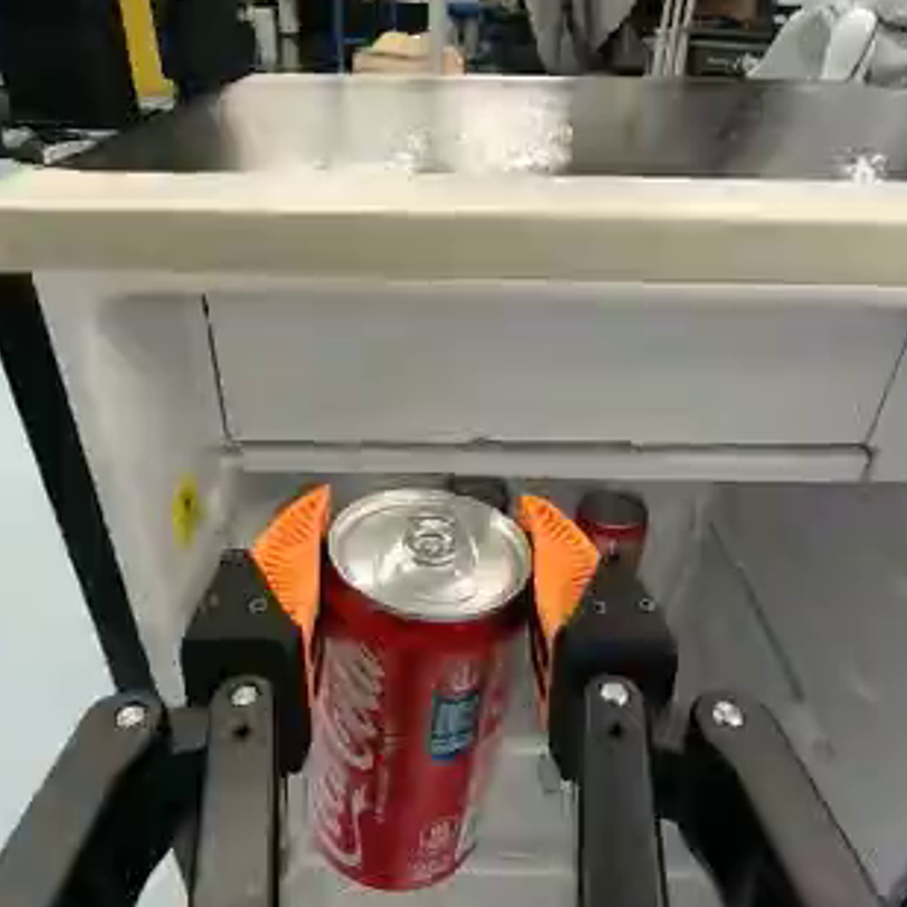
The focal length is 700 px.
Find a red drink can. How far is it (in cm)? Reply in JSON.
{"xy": [614, 518], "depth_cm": 55.8}
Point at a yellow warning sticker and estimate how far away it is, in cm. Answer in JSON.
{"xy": [189, 512], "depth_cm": 33.9}
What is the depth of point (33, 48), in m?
3.743
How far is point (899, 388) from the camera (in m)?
0.347
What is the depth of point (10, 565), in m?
1.194
